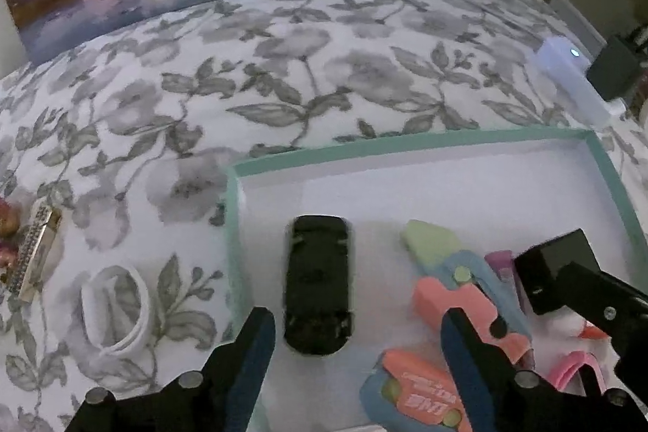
Prompt: Should the camera swing right or left to bring the pink-and-blue toy gun toward the centre of the view?
A: left B: right
Response: B: right

Prompt: If the image were spun half a turn in its own plane, would the black toy car lie to the left or right of the pink-and-blue toy gun?
A: left B: right
Response: B: right

